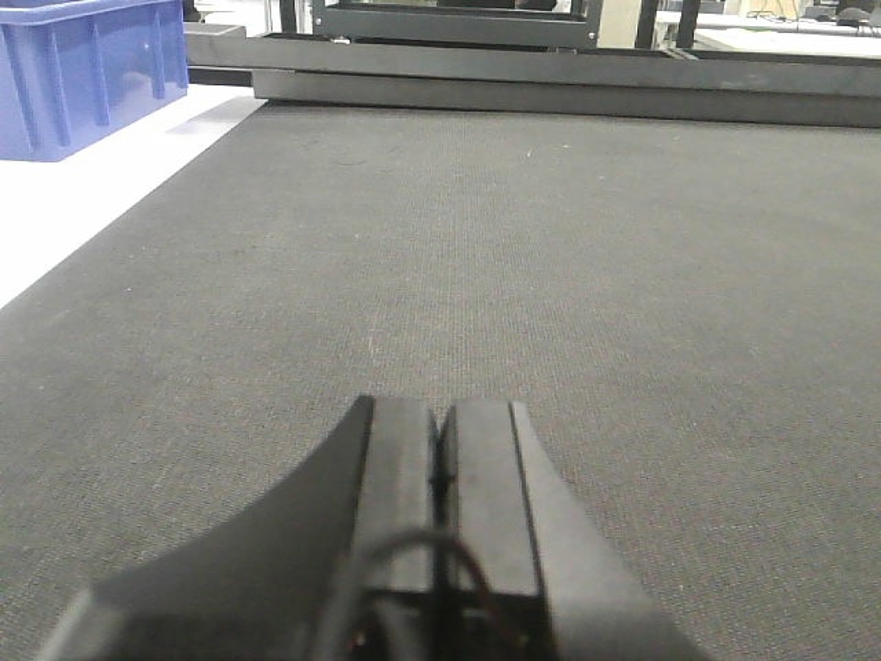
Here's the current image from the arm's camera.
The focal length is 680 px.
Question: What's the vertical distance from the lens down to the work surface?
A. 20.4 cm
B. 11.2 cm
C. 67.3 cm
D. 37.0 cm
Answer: A.

